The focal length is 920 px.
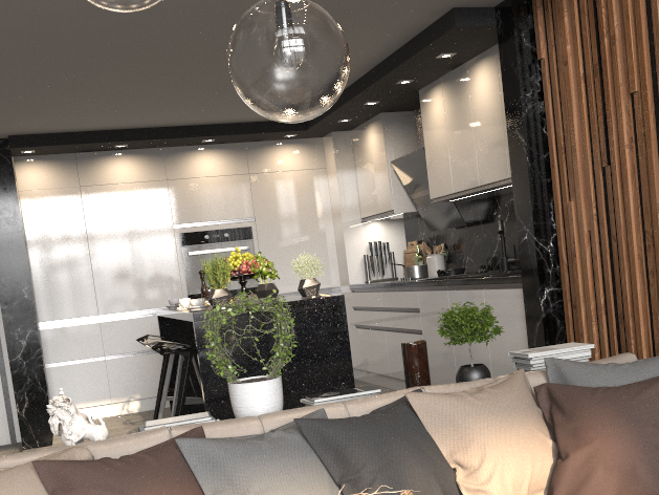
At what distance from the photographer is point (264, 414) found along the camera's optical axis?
338cm

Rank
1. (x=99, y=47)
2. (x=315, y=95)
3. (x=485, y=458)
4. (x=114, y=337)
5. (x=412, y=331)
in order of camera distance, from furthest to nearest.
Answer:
(x=114, y=337)
(x=412, y=331)
(x=99, y=47)
(x=485, y=458)
(x=315, y=95)

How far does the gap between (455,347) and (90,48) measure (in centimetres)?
295

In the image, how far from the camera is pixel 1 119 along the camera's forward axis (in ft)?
22.9

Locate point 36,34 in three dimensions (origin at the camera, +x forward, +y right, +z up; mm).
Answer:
(4906, -1464, 1055)

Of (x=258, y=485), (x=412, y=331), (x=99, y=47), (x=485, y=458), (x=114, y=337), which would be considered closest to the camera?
(x=258, y=485)

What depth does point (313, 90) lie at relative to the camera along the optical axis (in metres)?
1.78

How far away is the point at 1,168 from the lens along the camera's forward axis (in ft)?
25.4

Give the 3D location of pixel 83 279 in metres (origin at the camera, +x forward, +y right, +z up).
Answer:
(8.18, -2.13, -0.29)

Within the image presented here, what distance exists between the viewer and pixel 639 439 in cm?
308

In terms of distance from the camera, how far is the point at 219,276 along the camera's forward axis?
5437 millimetres

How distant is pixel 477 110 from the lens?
19.7 ft

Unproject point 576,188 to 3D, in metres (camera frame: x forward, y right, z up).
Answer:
(4.74, 1.28, 0.31)

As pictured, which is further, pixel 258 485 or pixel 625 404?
pixel 625 404

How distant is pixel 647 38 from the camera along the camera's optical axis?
4121mm

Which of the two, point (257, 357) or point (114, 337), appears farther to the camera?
point (114, 337)

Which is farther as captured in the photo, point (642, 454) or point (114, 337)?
point (114, 337)

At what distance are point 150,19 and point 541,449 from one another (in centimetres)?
296

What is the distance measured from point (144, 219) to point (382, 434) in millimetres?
5610

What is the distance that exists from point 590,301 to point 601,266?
200 millimetres

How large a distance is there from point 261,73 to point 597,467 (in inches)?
79.5

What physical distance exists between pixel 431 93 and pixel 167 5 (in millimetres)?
2561

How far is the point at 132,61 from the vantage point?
5.65 m
